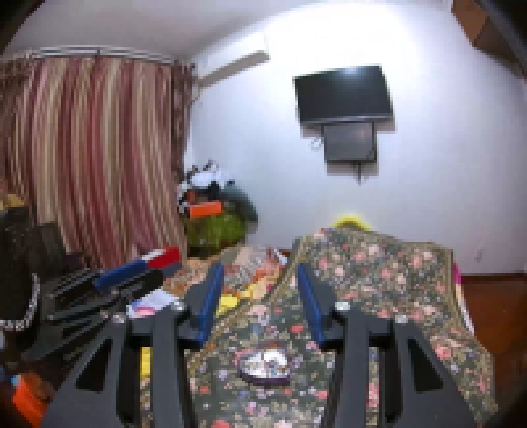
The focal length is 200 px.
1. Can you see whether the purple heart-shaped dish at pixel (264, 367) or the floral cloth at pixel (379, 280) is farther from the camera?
The floral cloth, it's more distant.
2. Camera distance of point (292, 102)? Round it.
Roughly 5 ft.
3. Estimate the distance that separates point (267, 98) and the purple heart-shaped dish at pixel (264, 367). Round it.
Roughly 6 ft.
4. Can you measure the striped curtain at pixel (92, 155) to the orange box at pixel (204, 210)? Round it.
Around 4 ft, point to point.
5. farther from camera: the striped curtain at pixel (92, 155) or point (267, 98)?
The more distant is point (267, 98).
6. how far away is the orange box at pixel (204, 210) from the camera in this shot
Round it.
I'd estimate 5 ft.
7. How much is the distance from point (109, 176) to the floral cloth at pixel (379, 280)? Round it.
7 ft or so.
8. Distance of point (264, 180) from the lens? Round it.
Point (264, 180) sits about 6 ft away.
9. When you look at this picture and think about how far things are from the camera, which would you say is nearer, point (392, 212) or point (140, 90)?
It's point (392, 212).
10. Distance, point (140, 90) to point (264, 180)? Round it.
Roughly 5 ft in a straight line.
